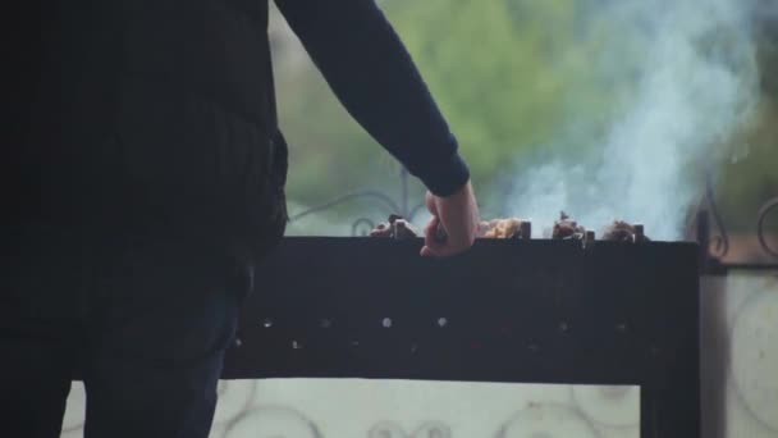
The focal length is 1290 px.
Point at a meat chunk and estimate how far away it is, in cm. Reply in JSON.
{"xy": [394, 228], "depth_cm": 176.8}
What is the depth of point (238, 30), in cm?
102.5
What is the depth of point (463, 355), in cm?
171.6
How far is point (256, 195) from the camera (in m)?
1.02
